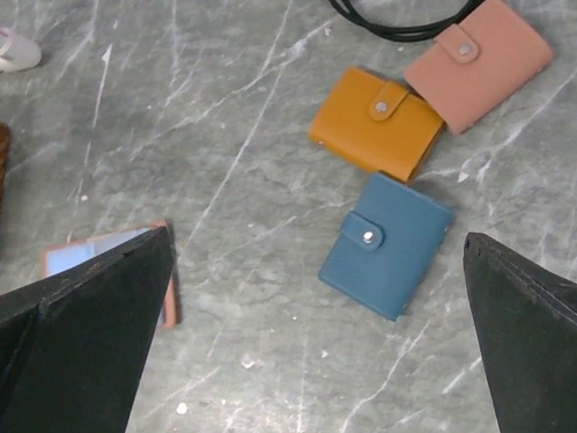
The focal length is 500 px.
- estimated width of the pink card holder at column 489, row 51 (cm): 10.3
